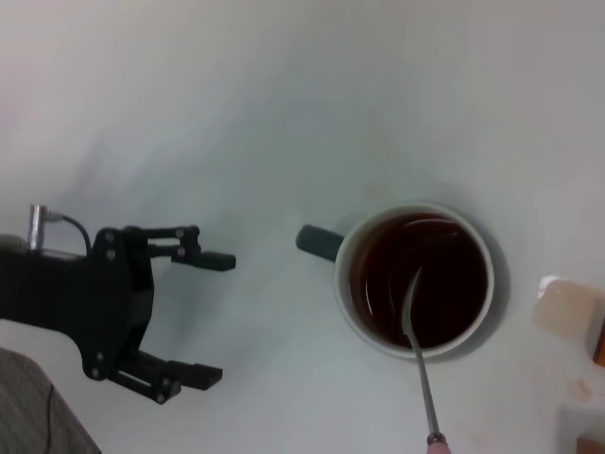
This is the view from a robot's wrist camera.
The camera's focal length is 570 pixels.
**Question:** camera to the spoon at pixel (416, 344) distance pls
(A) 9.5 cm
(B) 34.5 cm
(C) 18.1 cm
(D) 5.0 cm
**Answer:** B

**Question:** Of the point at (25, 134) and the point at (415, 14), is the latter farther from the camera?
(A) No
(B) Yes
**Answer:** A

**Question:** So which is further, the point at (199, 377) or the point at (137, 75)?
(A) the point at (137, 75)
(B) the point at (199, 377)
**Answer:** A

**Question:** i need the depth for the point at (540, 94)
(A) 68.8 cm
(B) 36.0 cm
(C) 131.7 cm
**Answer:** B

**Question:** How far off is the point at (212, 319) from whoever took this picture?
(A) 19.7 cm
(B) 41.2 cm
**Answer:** B

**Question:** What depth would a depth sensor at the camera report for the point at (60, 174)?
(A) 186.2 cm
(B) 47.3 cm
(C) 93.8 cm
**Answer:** B

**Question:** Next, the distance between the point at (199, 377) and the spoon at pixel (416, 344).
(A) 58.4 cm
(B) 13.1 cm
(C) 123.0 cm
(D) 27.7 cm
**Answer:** B

